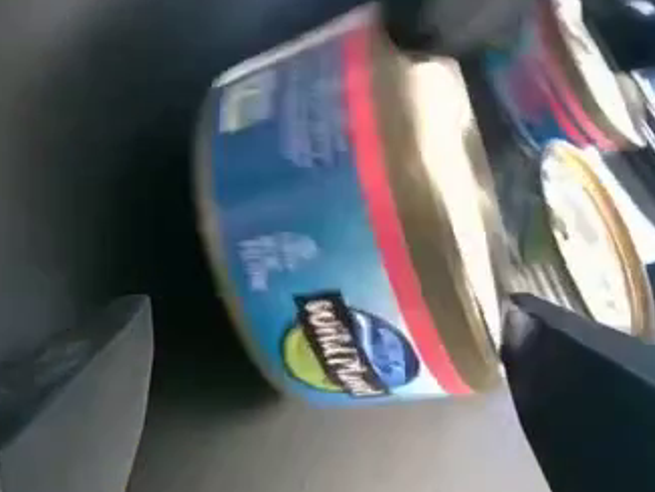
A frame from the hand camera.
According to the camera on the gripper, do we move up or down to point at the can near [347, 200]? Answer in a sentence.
Pointing the TCP at the can near [347, 200] means moving it in the image up.
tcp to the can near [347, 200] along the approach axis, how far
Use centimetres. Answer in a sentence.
The along-axis distance from the fingertips to the can near [347, 200] works out to 0.6 centimeters.
